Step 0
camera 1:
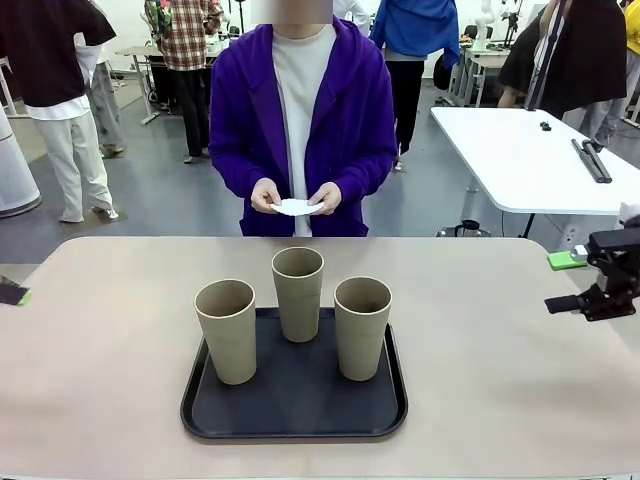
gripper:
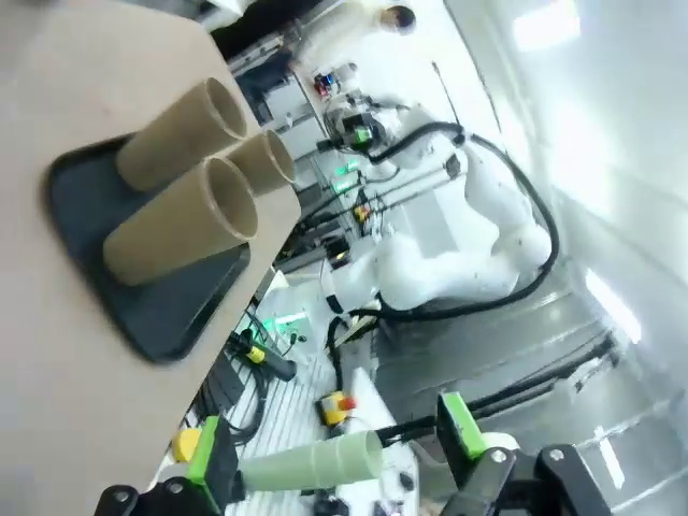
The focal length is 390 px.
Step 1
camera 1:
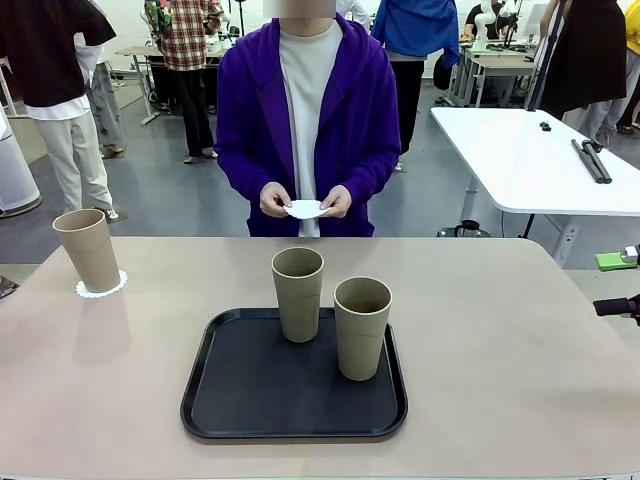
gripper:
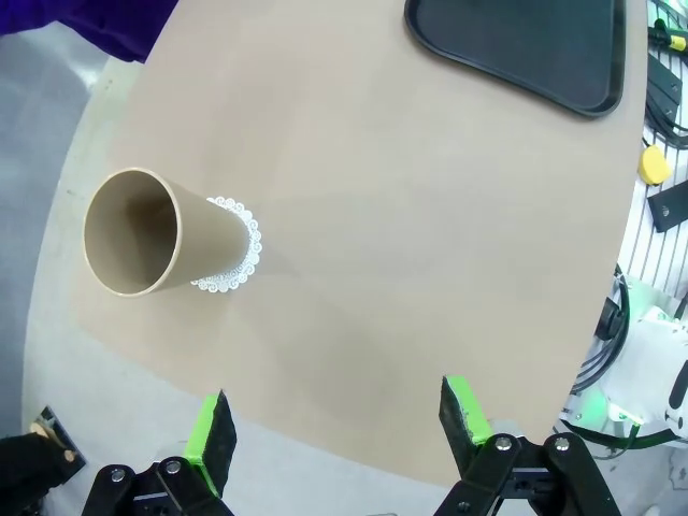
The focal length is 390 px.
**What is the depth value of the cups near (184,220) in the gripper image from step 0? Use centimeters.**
The cups near (184,220) in the gripper image from step 0 sits about 30 cm away.

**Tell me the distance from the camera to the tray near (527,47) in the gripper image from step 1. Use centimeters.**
It's 35 cm away.

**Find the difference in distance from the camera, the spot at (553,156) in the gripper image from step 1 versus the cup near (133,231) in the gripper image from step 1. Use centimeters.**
7 cm, approximately.

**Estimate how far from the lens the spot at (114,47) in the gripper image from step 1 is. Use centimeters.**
Roughly 55 cm.

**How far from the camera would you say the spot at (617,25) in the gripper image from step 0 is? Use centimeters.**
Roughly 152 cm.

